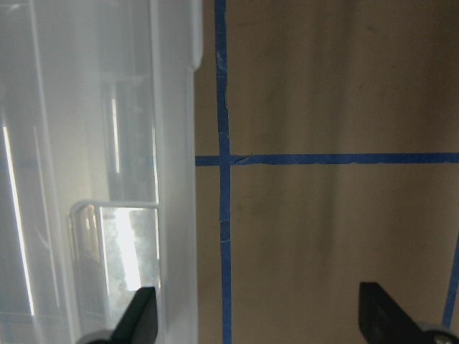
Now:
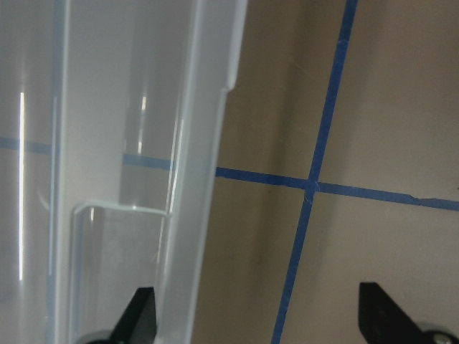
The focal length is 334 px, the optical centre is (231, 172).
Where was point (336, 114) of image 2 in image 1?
out of view
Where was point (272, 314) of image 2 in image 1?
[439, 297]
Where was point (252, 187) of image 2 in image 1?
[413, 168]
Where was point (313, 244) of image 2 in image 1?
out of view
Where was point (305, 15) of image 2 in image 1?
out of view
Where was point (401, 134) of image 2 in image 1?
out of view
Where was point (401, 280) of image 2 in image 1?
out of view
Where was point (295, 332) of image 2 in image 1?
out of view
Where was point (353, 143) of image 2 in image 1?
out of view
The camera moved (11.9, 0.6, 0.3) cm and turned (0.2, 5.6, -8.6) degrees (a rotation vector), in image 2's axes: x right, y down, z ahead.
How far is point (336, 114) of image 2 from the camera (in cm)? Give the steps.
Same point in image 1: out of view, so can't triangulate
Estimated depth ≈ 31.4 cm
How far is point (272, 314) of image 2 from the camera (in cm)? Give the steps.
Same point in image 1: (439, 297)
Lens distortion: small
Corrected for the turn = (439, 297) rotated by (-0.2, -5.6, 8.6) degrees = (377, 318)
Parallax in x = 377 - 272 = 105 px
Pixels from centre = 377 - 231 = 146 px
Depth = (focal length × move right - pixels from centre × move ahead) / parallax = (334 × 11.9 - 146 × 0.3) / 105 = (3974.6 - 43.8) / 105 = 3930.8 / 105 = 37.4 cm
